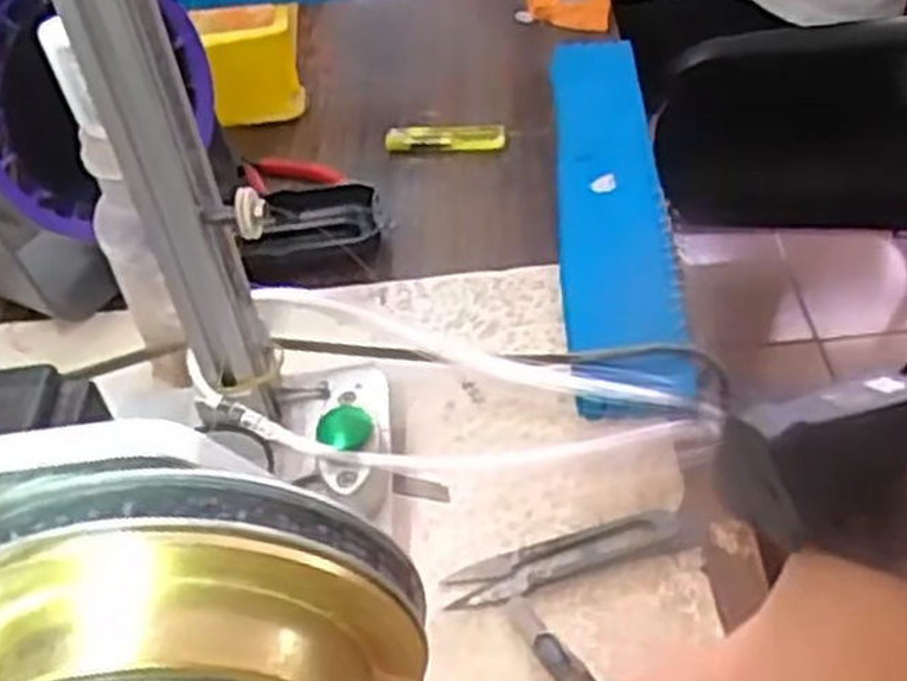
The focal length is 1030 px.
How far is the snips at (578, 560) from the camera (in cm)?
44.6
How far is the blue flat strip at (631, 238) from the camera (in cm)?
61.6
